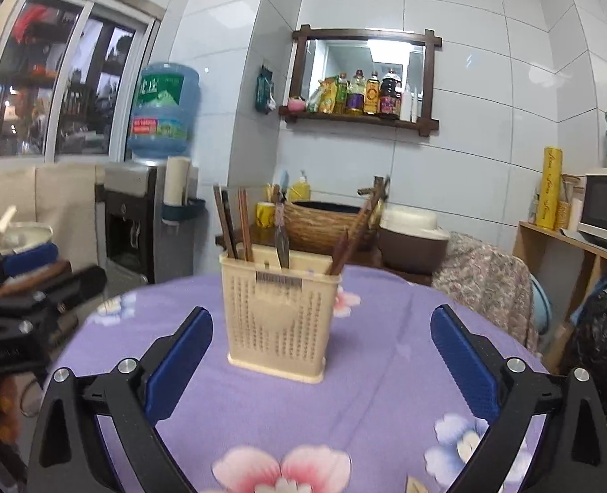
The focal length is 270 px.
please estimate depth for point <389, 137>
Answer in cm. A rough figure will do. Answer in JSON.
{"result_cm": 116}

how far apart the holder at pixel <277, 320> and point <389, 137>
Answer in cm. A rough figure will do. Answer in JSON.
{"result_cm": 112}

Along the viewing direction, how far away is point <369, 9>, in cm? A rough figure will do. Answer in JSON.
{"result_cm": 102}

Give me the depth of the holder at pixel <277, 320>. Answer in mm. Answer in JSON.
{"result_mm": 314}

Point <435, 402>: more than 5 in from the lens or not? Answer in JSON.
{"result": true}

